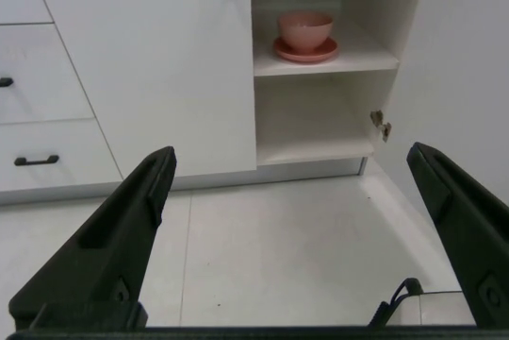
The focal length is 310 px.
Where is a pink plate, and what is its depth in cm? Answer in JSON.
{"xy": [326, 50], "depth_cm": 77.8}
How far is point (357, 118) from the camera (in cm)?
102.4
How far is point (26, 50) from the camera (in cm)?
62.6
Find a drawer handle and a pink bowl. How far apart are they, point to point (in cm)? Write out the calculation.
Drawer handle: at (21, 161), depth ≈ 78.2 cm
Pink bowl: at (312, 33), depth ≈ 74.7 cm
Difference in the image plane ≈ 80.7 cm
Depth difference = 78.2 − 74.7 = 3.5 cm
Total distance = √(difference in the image plane² + depth difference²) = √(80.7² + 3.5²) = 80.8 cm
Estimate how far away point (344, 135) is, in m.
0.999
